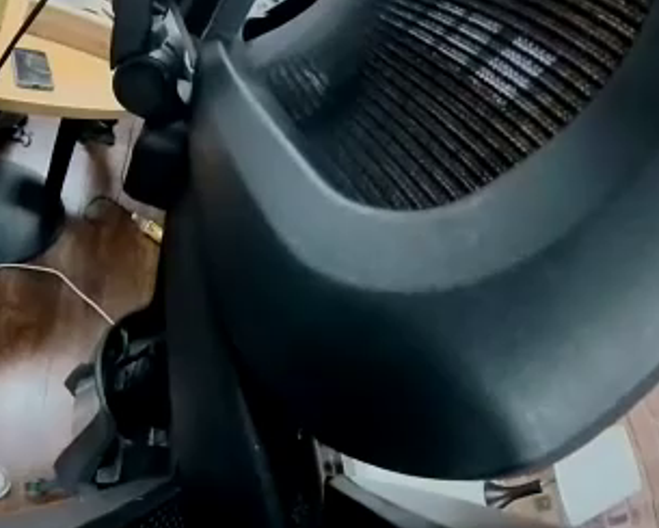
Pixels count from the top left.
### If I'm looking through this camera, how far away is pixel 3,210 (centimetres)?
Measured from the camera, pixel 3,210 is 85.0cm away.

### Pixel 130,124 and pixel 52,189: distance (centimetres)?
Pixel 130,124 and pixel 52,189 sit about 97.1cm from each other.

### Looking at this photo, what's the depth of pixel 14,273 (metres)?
The range from the camera to pixel 14,273 is 0.785m.

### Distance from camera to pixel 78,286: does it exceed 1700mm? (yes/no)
no

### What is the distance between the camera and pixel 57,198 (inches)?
The distance from the camera to pixel 57,198 is 40.3in.

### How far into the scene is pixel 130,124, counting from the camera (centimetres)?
Pixel 130,124 is at a depth of 175.1cm.

